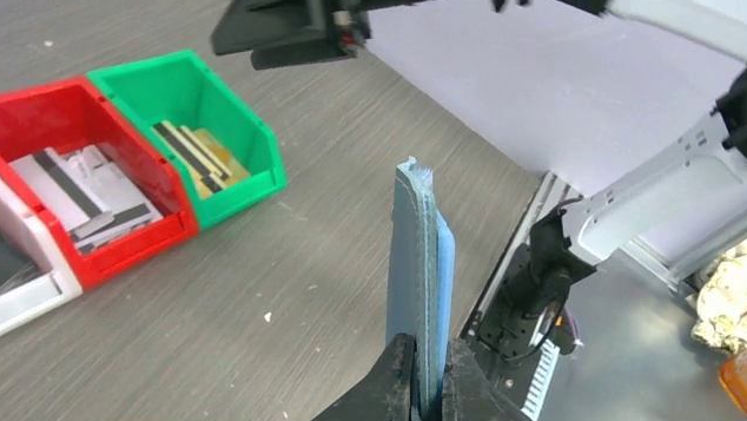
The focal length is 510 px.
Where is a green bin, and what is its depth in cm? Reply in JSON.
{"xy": [159, 89], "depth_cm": 56.2}
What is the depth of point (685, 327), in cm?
86.3
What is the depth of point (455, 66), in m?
0.84
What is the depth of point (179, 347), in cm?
48.2
